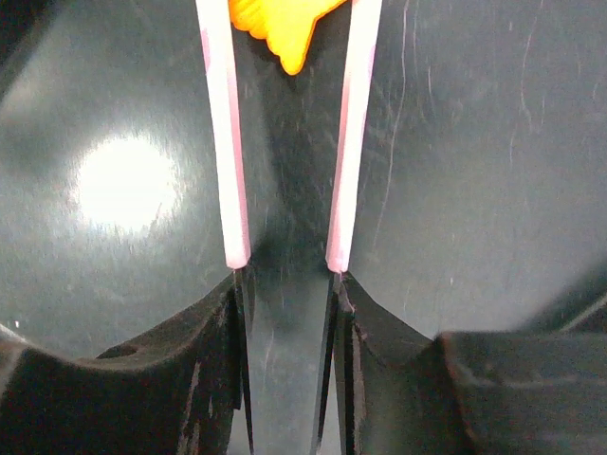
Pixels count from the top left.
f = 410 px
[request] Which of these is closer to the viewer: point 168,377 or point 51,420?
[reply] point 51,420
[request] How do point 180,86 and point 79,259 compare, which is closer to the camera?
[reply] point 180,86
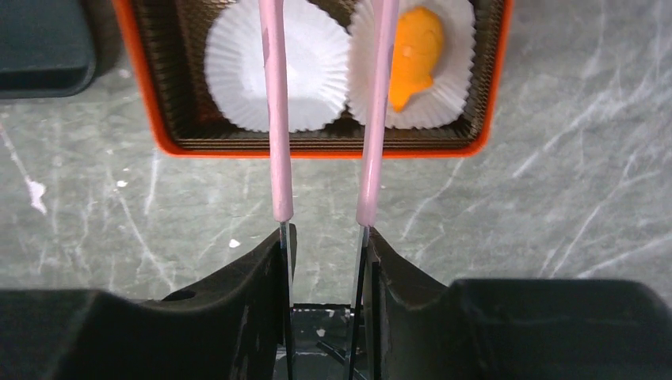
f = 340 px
[request] Which of these is closer to the viewer: point 348,195 or point 267,344?
[reply] point 267,344
[request] How do point 165,44 and point 139,271 compare, which is closer to the camera?
[reply] point 165,44
